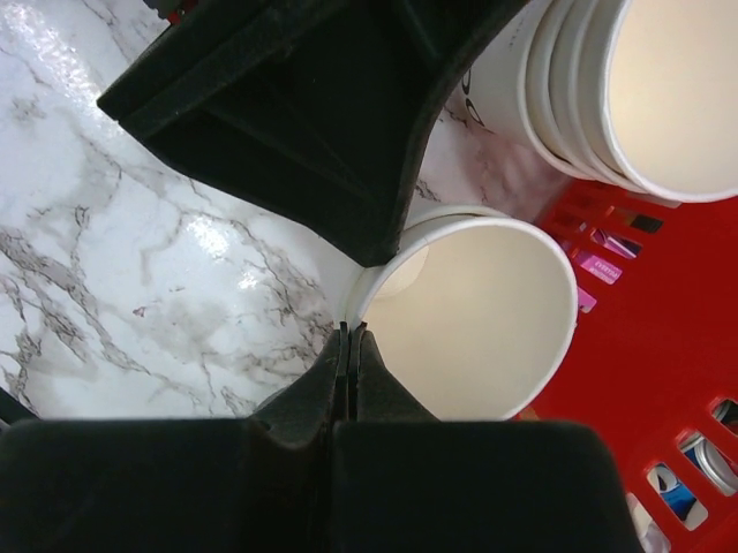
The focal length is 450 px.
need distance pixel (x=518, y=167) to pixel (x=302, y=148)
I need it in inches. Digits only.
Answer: 10
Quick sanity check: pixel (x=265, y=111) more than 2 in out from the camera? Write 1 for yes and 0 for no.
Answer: 1
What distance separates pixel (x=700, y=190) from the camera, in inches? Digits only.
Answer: 6
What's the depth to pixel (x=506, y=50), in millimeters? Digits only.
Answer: 195
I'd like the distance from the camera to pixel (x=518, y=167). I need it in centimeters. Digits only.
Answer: 31
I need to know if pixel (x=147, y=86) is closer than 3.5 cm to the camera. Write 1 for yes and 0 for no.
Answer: 0
